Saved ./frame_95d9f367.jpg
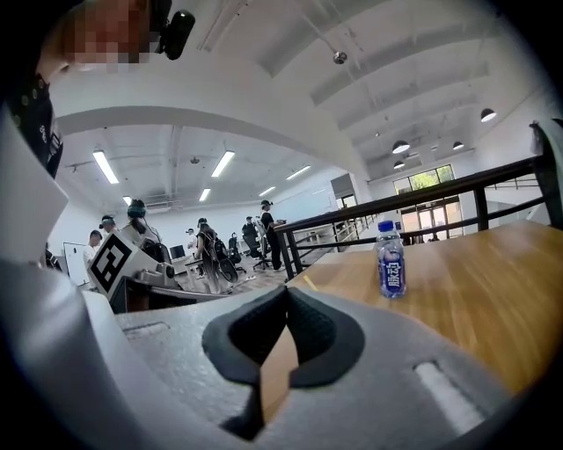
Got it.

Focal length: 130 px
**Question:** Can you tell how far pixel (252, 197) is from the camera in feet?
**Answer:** roughly 22.4ft

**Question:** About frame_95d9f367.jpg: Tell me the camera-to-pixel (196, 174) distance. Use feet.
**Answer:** roughly 14.0ft

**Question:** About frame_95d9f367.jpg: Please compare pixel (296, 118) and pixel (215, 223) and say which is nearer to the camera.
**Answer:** pixel (296, 118)

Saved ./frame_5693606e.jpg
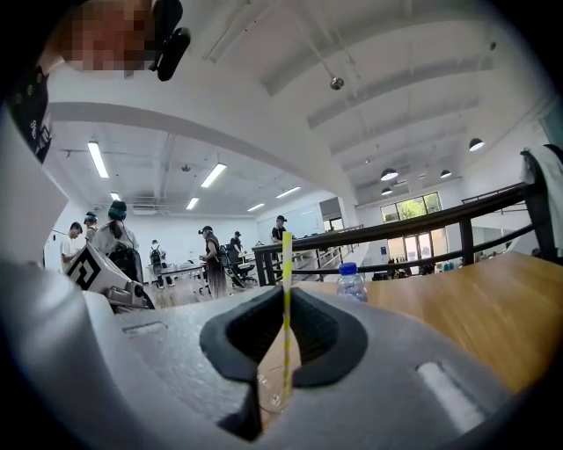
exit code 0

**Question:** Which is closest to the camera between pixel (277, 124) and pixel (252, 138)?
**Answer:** pixel (252, 138)

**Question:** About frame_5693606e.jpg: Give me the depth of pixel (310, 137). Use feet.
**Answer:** roughly 9.8ft

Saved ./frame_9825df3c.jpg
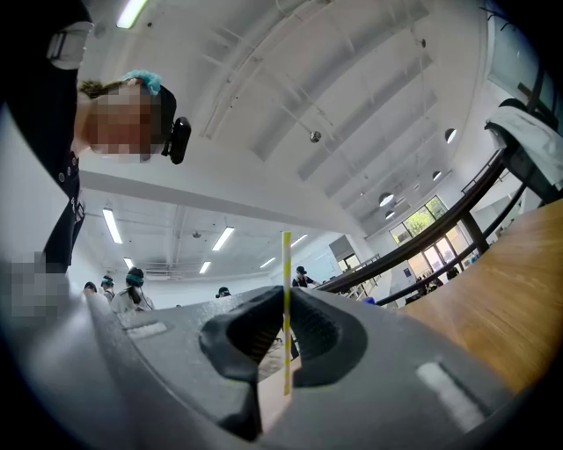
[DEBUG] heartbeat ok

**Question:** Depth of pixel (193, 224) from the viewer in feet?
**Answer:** roughly 12.0ft

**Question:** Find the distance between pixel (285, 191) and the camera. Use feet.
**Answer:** roughly 8.8ft

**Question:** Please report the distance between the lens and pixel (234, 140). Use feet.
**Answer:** roughly 7.6ft

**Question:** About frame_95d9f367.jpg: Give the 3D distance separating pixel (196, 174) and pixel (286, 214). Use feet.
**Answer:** roughly 13.1ft

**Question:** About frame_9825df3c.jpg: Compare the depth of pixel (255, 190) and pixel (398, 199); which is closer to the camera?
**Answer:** pixel (255, 190)

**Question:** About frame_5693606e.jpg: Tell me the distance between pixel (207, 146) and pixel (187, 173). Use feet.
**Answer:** roughly 4.8ft

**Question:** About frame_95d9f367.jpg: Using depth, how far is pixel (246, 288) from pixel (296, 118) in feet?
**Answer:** roughly 11.1ft

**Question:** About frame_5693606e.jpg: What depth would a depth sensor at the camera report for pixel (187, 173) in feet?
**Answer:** roughly 12.3ft

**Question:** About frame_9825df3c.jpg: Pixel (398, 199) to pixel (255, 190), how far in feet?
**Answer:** roughly 21.9ft

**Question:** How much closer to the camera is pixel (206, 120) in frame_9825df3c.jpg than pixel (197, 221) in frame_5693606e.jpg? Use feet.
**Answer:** 12.9ft

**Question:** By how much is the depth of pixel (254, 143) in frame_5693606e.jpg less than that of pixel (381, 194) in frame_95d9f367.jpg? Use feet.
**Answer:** 14.0ft

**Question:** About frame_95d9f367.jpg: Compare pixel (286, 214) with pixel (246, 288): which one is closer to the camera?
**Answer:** pixel (246, 288)

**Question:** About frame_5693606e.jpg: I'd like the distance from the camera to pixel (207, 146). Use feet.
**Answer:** roughly 9.7ft

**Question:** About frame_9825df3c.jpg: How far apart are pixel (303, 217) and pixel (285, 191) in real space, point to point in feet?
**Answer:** roughly 2.2ft

